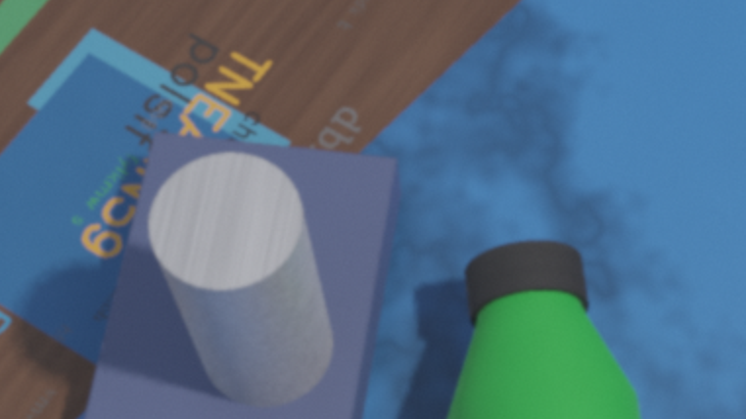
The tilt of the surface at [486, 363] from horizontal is 45 degrees.
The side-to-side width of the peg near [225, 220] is 3.2 centimetres.
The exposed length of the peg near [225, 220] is 7.0 centimetres.
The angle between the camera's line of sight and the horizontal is 63 degrees.
